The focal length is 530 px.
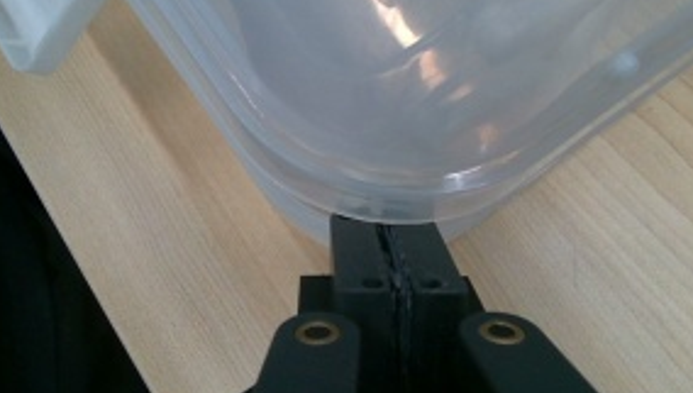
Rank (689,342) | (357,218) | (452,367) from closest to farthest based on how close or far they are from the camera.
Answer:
(452,367) < (357,218) < (689,342)

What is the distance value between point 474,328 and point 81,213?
20.4 centimetres

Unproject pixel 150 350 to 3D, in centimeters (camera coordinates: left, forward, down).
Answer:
(7.9, 21.0, 6.2)

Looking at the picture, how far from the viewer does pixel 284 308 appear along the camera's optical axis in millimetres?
213

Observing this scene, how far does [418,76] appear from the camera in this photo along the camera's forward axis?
0.758 ft

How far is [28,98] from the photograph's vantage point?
0.242 m

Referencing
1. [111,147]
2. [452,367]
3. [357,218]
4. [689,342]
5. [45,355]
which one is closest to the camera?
[452,367]

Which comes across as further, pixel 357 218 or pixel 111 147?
pixel 111 147

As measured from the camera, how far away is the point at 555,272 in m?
0.213

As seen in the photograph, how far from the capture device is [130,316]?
8.44 inches

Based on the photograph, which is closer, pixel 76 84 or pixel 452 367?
pixel 452 367

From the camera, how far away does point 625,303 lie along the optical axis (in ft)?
0.686

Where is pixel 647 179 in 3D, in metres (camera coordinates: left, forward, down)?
(-0.125, 0.222, -0.007)

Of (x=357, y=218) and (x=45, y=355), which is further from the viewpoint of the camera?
(x=45, y=355)

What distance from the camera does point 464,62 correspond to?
233mm

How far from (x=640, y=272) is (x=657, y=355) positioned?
32 mm

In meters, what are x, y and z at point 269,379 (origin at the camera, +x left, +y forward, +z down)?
(0.009, 0.060, 0.021)

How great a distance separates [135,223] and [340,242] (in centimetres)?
15.7

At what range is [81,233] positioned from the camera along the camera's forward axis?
8.82 inches

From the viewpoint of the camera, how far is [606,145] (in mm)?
227

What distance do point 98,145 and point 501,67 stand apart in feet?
0.595

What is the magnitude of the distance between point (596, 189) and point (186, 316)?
0.177m
